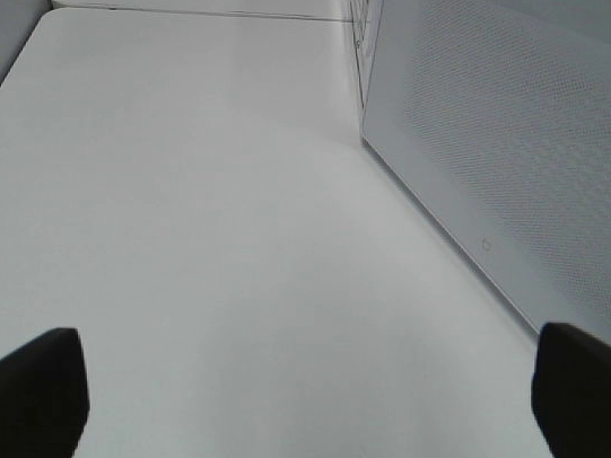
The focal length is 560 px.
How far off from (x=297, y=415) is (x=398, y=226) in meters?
0.193

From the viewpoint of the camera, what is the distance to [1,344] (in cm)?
39.6

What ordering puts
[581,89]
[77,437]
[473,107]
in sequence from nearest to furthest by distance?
[77,437] < [581,89] < [473,107]

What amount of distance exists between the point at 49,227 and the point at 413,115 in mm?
318

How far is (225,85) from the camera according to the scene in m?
0.615

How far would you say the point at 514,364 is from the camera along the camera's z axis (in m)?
0.404

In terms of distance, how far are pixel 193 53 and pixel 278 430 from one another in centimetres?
45.7

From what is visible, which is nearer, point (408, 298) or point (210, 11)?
point (408, 298)

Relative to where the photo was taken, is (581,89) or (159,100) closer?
(581,89)

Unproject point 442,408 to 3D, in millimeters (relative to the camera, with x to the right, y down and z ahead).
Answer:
(92, 121, 379)

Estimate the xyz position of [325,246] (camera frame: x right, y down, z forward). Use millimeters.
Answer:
(17, 15, 469)

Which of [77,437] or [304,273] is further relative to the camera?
[304,273]

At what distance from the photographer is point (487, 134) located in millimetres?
390

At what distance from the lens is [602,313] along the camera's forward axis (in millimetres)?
350

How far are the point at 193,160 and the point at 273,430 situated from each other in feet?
0.893

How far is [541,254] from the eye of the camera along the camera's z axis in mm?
383

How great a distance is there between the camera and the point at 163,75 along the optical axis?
2.038ft

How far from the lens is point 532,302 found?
0.410 m

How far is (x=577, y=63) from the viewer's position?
30.7 centimetres

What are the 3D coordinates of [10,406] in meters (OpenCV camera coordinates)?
(-0.048, 0.029, 0.093)

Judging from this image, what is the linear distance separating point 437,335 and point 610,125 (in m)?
0.190

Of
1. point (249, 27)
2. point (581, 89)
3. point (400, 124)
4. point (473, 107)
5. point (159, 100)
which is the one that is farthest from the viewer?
point (249, 27)

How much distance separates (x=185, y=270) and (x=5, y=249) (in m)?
0.146
